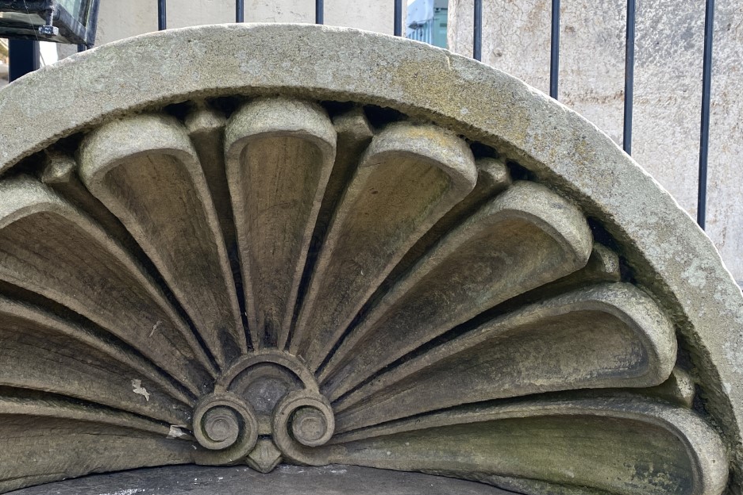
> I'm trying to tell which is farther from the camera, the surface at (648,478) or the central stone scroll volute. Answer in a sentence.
The central stone scroll volute is further.
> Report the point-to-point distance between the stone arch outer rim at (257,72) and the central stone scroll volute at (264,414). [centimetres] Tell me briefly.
Around 48.1 centimeters.
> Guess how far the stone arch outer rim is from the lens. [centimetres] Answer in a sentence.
The stone arch outer rim sits about 86.5 centimeters away.
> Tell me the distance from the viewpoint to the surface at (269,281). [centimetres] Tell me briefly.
112.6 centimeters, roughly.
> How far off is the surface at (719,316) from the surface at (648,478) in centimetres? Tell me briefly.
~20.4 centimeters
